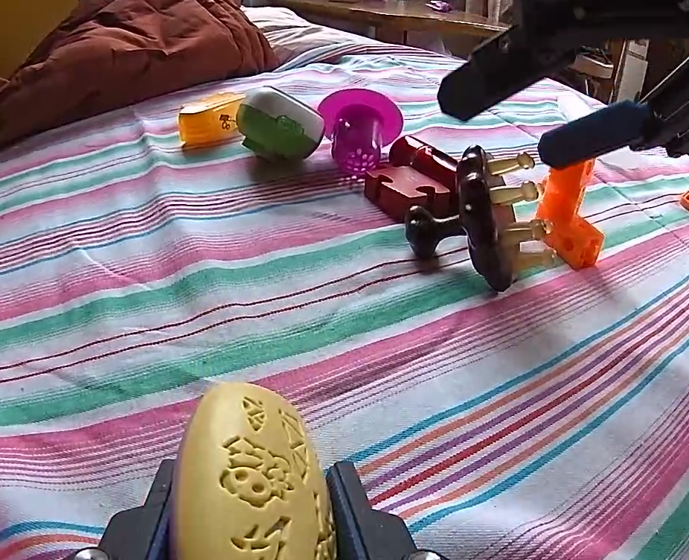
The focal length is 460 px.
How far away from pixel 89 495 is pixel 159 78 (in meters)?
0.402

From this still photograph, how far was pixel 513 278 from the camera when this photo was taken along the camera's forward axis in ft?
0.670

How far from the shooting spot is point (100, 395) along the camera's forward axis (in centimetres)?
13.6

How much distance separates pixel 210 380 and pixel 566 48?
0.533ft

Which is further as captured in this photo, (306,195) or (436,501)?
(306,195)

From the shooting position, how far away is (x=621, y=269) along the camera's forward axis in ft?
0.777

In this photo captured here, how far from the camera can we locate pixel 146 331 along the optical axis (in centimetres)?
16.3

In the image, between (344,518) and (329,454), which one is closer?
(344,518)

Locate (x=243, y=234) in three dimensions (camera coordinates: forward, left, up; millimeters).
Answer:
(222, 49, 23)

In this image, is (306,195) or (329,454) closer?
(329,454)

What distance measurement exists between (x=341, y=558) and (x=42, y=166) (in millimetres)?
333

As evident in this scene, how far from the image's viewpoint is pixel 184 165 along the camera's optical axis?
280mm

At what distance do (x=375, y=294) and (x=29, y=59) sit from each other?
633 mm

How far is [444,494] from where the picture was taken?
0.121 m

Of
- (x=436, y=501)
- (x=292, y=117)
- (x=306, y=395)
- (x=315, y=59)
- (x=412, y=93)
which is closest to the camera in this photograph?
(x=436, y=501)

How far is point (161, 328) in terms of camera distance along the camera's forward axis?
6.51 inches

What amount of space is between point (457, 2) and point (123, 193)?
5.547 feet

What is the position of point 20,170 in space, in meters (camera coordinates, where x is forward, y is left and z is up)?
(0.279, 0.239, 0.096)

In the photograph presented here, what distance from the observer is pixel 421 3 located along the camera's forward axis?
4.249ft

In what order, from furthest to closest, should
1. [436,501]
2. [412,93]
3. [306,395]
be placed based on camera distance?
[412,93] → [306,395] → [436,501]

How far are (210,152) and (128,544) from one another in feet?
0.900

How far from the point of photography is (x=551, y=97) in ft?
1.772

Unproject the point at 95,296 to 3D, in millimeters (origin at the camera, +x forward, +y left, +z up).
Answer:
(175, 106, -4)
